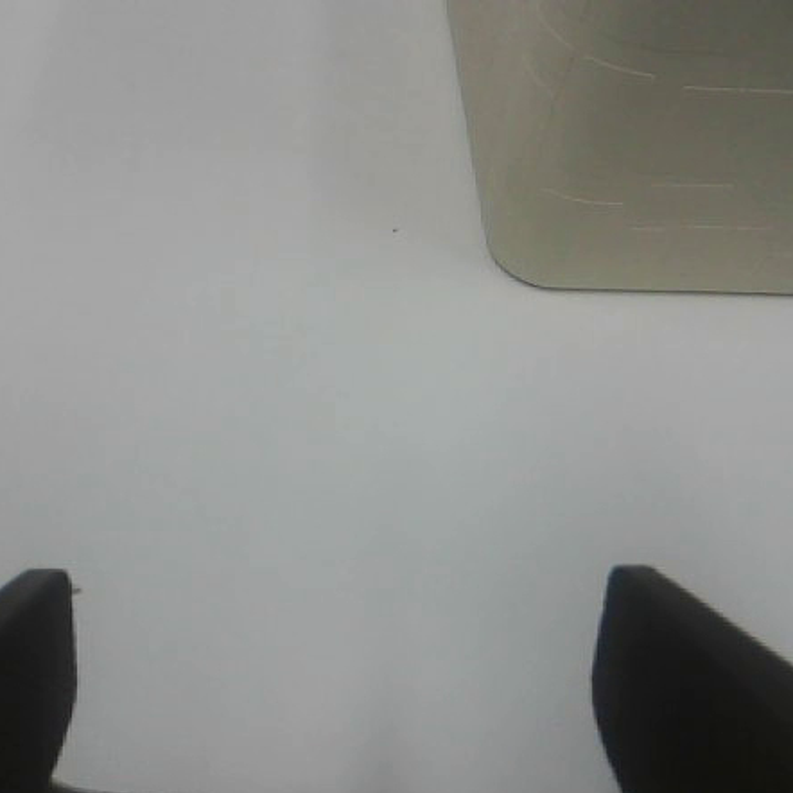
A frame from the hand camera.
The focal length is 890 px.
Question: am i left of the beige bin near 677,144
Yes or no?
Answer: Yes

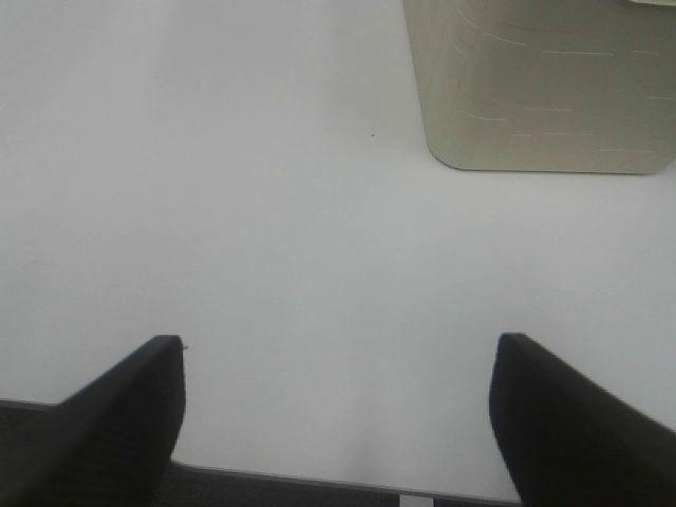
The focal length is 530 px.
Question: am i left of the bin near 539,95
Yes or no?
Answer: Yes

